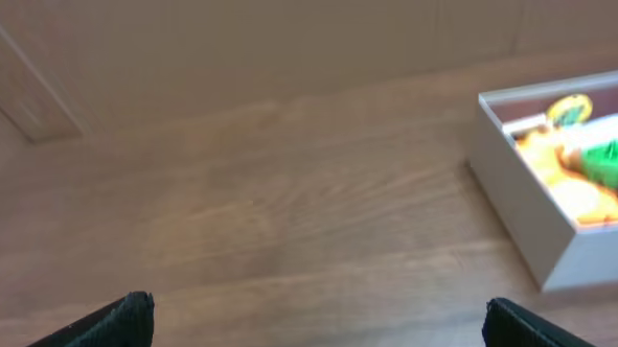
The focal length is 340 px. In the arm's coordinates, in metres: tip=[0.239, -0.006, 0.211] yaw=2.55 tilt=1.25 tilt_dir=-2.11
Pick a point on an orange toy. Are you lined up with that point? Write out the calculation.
Orange toy: pixel (588, 202)
Spot straight below the gripper: below the image
Gap right in the image ≈ 0.211 m
Gap up in the image ≈ 0.156 m
Image right, in the arm's axes = (cos(yaw), sin(yaw)) = (cos(2.55), sin(2.55)) = (-0.830, 0.558)
Image up, in the arm's axes = (-sin(yaw), cos(yaw)) = (-0.558, -0.830)
Move = gap right × image right + gap up × image up = 0.211 × (-0.830, 0.558) + 0.156 × (-0.558, -0.830) = (-0.262, -0.012) m
New position = tip + move = (0.239, -0.006) + (-0.262, -0.012) = (-0.023, -0.018) m
Distance to move = √((-0.262)² + (-0.012)²) = 0.262 m
Lined up (within 0.02 m)? 0.262 ≥ 0.02, so no
